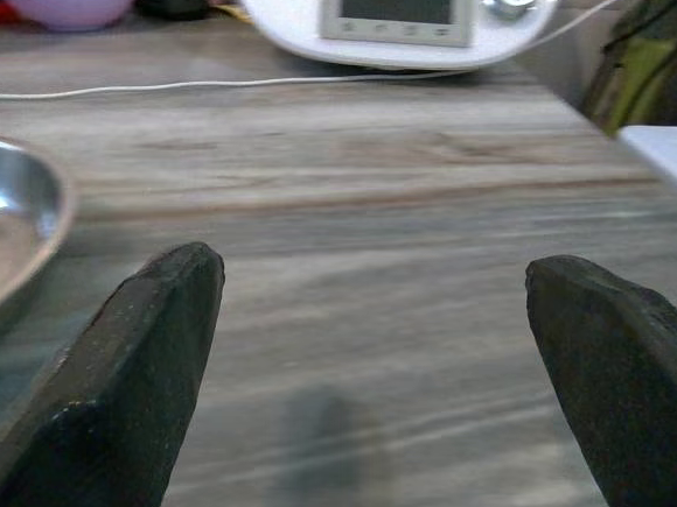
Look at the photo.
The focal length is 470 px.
**Question:** How much more distant from the viewpoint is point x=271, y=100 than point x=569, y=330?
A: 51.7 centimeters B: 24.8 centimeters
**Answer:** B: 24.8 centimeters

**Question:** Can you tell me which is farther away, point x=252, y=115 or point x=475, y=212?
A: point x=252, y=115 B: point x=475, y=212
**Answer:** A: point x=252, y=115

**Question:** Tell me the distance from the viewpoint to point x=239, y=171.
A: 12.4 centimeters B: 25.7 centimeters
**Answer:** B: 25.7 centimeters

**Question:** Estimate the camera's range to point x=214, y=493.
A: 2.2 centimeters B: 4.0 centimeters C: 12.6 centimeters D: 7.1 centimeters
**Answer:** C: 12.6 centimeters

**Question:** What's the distance to point x=105, y=505 from the camera position?
A: 12.2 centimeters B: 5.9 centimeters
**Answer:** B: 5.9 centimeters

